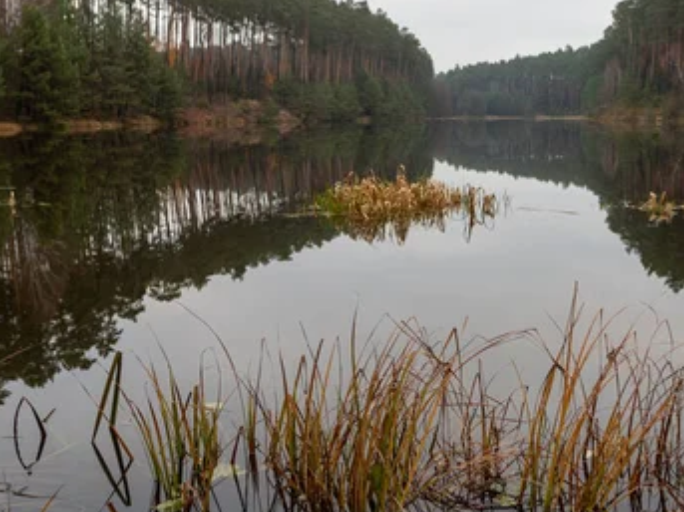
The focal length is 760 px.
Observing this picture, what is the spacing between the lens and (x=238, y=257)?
11030mm

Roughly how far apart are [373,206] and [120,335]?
7845 millimetres

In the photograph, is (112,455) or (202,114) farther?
(202,114)

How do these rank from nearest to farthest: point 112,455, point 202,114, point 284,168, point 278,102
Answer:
point 112,455
point 284,168
point 202,114
point 278,102

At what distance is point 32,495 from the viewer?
13.3 feet

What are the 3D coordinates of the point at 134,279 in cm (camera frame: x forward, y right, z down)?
(946, -248, 29)

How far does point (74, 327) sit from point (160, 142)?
34776 millimetres

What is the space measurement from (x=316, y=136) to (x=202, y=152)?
22301 millimetres

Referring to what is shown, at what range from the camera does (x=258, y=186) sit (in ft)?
70.0

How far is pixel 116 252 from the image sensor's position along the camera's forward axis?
1128 centimetres

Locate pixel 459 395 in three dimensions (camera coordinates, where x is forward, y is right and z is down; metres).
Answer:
(4.42, 0.69, 0.82)

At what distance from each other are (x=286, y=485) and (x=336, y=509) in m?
0.36

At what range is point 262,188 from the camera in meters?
20.9

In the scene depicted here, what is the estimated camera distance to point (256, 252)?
11.5 m

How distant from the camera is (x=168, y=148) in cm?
3603

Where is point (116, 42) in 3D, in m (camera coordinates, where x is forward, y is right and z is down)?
(51.81, -14.80, -14.14)

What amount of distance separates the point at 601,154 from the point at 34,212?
2657 cm

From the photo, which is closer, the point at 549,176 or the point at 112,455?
the point at 112,455

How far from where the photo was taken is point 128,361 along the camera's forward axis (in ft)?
20.4

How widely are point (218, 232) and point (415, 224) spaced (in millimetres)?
3512

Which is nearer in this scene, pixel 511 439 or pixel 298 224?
pixel 511 439

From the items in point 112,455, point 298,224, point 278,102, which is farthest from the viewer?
point 278,102

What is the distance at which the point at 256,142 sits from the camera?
150 ft
